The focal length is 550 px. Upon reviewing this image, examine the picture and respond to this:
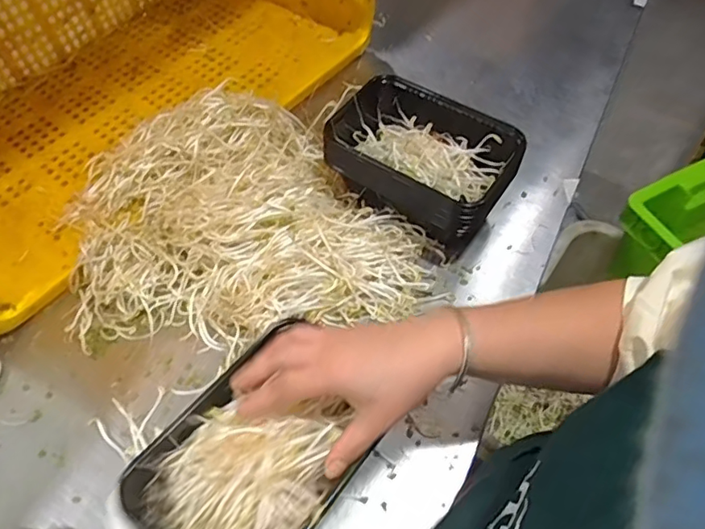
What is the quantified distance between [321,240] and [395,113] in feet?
0.589

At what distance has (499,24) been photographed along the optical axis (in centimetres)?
97.1

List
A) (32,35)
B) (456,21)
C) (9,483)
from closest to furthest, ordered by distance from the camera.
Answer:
(9,483) → (32,35) → (456,21)

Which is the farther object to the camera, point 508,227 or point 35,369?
point 508,227

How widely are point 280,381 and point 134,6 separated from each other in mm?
694

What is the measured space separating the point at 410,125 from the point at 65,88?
465 mm

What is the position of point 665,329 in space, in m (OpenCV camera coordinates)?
(0.207, 0.043, 0.365)

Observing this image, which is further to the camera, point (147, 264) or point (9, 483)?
point (147, 264)

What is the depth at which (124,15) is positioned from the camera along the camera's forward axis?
803mm

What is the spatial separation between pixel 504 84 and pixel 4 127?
653 millimetres

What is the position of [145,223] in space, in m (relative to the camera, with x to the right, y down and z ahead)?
(-0.219, -0.043, 0.586)

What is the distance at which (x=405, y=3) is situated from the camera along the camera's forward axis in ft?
3.616

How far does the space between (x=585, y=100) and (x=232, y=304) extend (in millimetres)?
536

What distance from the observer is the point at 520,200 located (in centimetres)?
63.2

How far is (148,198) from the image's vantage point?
0.595 m

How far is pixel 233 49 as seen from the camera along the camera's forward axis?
761 millimetres

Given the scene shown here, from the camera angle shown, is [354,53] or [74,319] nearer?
[74,319]

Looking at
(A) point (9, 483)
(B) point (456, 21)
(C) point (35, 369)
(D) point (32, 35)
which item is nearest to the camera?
(A) point (9, 483)

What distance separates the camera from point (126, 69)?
0.747m

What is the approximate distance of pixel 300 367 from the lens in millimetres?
365

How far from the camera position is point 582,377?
1.240ft

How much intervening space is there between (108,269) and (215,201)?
0.417 ft

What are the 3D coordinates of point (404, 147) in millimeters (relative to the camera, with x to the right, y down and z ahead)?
(53, -120, 570)
